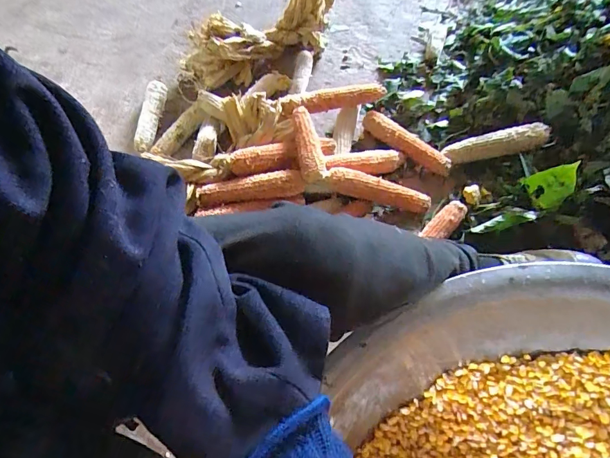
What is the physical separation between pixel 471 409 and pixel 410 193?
33.2cm

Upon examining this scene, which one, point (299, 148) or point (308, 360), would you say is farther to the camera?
point (299, 148)

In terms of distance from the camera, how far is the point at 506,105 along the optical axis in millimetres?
767

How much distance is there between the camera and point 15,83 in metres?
0.177

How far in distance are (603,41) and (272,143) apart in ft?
1.870

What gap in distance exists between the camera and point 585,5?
2.661ft

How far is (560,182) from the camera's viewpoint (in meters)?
0.607

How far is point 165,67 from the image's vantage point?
906 millimetres

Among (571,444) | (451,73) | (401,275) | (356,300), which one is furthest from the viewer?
(451,73)

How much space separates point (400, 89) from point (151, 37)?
1.779 ft

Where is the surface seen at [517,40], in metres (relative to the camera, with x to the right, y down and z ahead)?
(0.419, -0.372, 0.824)

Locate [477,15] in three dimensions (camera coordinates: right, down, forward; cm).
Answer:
(42.4, -52.2, 102.2)

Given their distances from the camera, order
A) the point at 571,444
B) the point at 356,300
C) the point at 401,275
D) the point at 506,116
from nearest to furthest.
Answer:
the point at 356,300, the point at 401,275, the point at 571,444, the point at 506,116

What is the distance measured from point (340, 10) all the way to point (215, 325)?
43.90 inches

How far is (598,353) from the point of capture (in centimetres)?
50.5

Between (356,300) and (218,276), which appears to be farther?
(356,300)

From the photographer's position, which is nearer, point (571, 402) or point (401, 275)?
point (401, 275)

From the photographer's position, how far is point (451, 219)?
2.136 ft

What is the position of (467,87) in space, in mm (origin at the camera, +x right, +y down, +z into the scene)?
(320, -279, 821)

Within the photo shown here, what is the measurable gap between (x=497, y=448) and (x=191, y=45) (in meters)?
0.896

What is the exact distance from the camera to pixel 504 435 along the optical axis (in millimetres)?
500

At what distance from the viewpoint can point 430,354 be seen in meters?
0.500

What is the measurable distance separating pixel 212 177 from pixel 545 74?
61.0 cm
